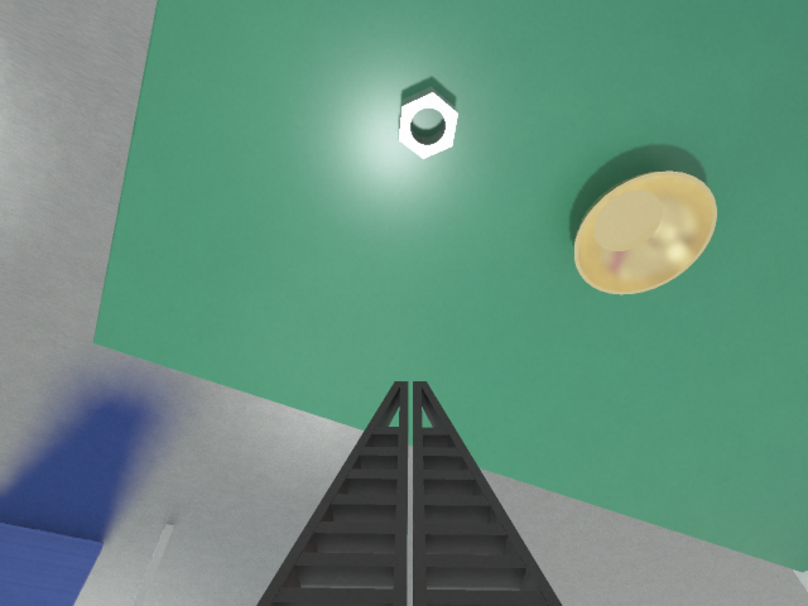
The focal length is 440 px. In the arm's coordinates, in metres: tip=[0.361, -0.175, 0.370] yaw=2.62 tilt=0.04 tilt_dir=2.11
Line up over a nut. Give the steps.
Nut: at (436, 139)
Where the gripper would land: (397, 107)
Offset right in the image ≈ 0.027 m
Offset up in the image ≈ -0.019 m
Image right, in the arm's axes = (cos(yaw), sin(yaw)) = (cos(2.62), sin(2.62)) = (-0.867, 0.498)
Image up, in the arm's axes = (-sin(yaw), cos(yaw)) = (-0.498, -0.867)
Move = offset right × image right + offset up × image up = 0.027 × (-0.867, 0.498) + (-0.019) × (-0.498, -0.867) = (-0.014, 0.030) m
Target = tip + move = (0.361, -0.175) + (-0.014, 0.030) = (0.347, -0.145) m
Length of the move = √((-0.014)² + 0.030²) = 0.033 m
Lined up before moving (within 0.02 m)? 0.033 ≥ 0.02, so no
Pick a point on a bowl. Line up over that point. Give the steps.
Bowl: at (644, 231)
Where the gripper would land: (397, 107)
Offset right in the image ≈ 0.209 m
Offset up in the image ≈ -0.101 m
Image right, in the arm's axes = (cos(yaw), sin(yaw)) = (cos(2.62), sin(2.62)) = (-0.867, 0.498)
Image up, in the arm's axes = (-sin(yaw), cos(yaw)) = (-0.498, -0.867)
Move = offset right × image right + offset up × image up = 0.209 × (-0.867, 0.498) + (-0.101) × (-0.498, -0.867) = (-0.131, 0.192) m
Target = tip + move = (0.361, -0.175) + (-0.131, 0.192) = (0.230, 0.017) m
Length of the move = √((-0.131)² + 0.192²) = 0.232 m
Lined up before moving (within 0.02 m)? 0.232 ≥ 0.02, so no
